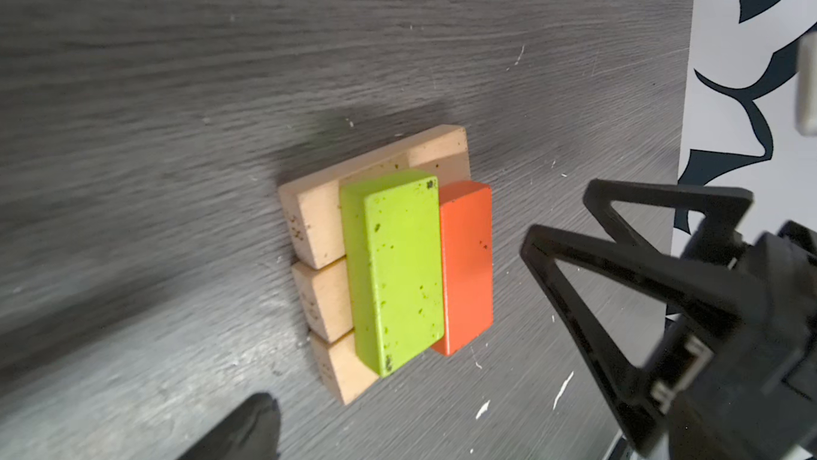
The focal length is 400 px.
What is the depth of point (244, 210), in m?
0.120
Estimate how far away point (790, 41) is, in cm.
44.2
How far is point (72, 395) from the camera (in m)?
0.097
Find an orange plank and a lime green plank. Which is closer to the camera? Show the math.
Orange plank: at (466, 261), depth ~ 15.4 cm
Lime green plank: at (395, 267), depth ~ 12.9 cm
Compare the depths: 12.9 < 15.4
Answer: lime green plank
